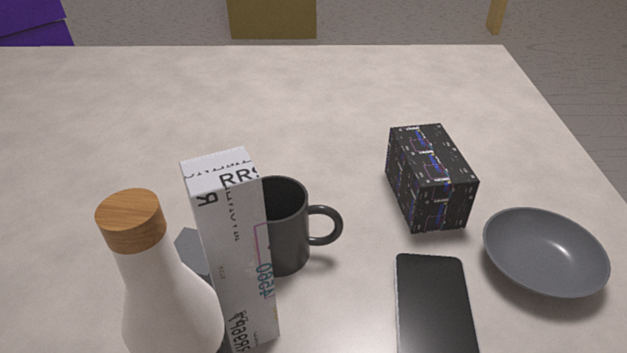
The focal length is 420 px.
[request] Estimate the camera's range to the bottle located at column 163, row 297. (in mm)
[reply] Roughly 231 mm
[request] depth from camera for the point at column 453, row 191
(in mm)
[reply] Roughly 464 mm
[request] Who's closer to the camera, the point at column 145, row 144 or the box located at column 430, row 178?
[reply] The box located at column 430, row 178
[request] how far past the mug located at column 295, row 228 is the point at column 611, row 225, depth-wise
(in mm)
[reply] Roughly 90 mm
